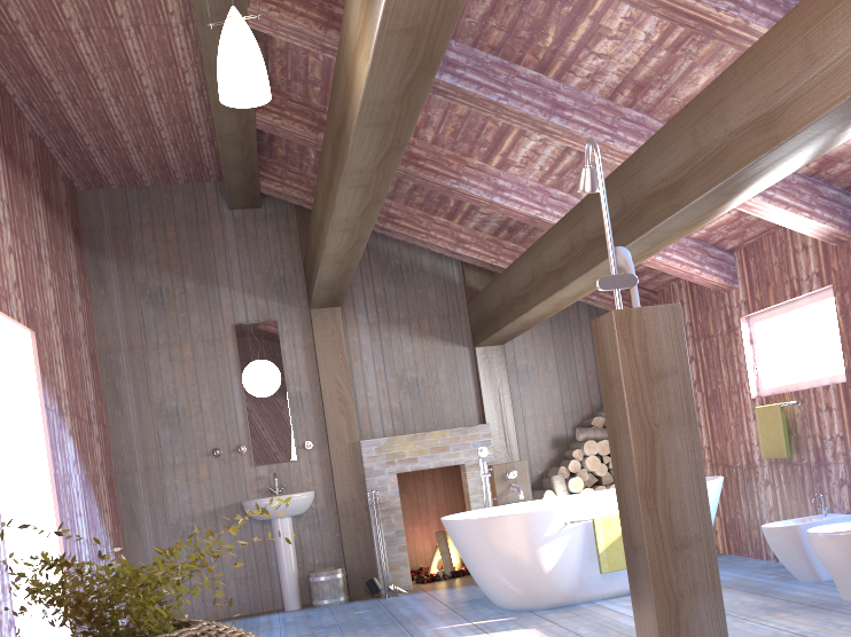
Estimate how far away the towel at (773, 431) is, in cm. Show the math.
Edge pixels: (770, 404), (775, 458)
Real size ~ 36.7 cm
Apparent size = sqrt((775 - 770)**2 + (458 - 404)**2) = 54 px
Focal length ~ 1020 px
Depth = focal length * real size / apparent size = 1020 * 36.7 / 54 = 693.2 cm
